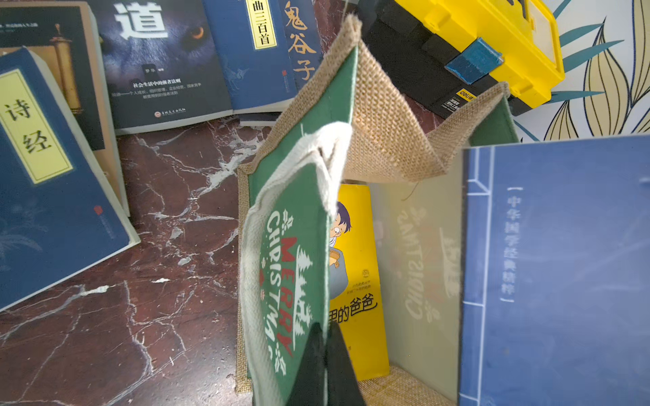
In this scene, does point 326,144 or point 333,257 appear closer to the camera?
point 326,144

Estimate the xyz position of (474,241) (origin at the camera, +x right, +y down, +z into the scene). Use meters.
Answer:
(0.073, 0.018, 0.110)

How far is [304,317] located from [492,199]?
0.10 meters

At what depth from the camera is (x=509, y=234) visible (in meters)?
0.10

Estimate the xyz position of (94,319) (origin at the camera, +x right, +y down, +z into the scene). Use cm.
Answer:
(-22.5, 10.7, 22.2)

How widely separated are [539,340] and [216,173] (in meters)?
0.32

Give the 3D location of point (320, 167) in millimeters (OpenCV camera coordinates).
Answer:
(-1, -13, 94)

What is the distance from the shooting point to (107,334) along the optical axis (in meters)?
0.22

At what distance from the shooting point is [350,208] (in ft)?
0.95

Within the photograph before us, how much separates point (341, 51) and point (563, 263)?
135 millimetres

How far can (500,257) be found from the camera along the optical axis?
10.7cm

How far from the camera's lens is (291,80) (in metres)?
0.30

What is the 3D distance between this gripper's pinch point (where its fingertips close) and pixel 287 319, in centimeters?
3.2

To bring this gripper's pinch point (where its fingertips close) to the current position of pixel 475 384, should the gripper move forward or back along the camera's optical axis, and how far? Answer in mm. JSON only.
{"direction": "forward", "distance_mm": 21}

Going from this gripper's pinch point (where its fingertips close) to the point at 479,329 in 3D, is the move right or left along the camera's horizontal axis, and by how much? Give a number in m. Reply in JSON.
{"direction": "right", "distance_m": 0.077}

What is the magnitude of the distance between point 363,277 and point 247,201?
17.4 cm

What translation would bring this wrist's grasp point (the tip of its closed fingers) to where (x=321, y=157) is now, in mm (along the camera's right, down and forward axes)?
(-1, -68, 0)

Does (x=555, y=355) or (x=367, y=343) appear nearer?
(x=555, y=355)

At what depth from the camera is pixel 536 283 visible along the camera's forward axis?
103 mm

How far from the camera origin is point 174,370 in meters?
0.24

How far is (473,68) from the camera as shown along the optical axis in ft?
1.22

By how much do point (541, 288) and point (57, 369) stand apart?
0.37 metres

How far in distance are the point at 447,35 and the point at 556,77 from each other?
8.68 inches

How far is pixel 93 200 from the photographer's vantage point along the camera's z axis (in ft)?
0.68

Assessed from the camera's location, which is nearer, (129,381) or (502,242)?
(502,242)
